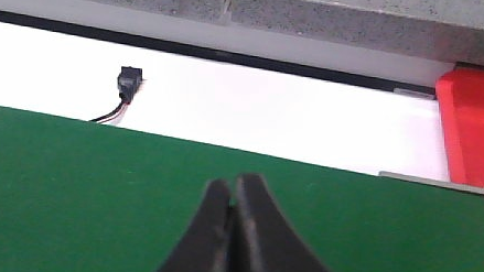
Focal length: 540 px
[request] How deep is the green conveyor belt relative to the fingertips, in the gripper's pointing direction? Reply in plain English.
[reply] 177 mm forward.
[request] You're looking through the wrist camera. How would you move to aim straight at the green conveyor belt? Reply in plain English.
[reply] 125 mm to the left and 129 mm down to line up with the green conveyor belt.
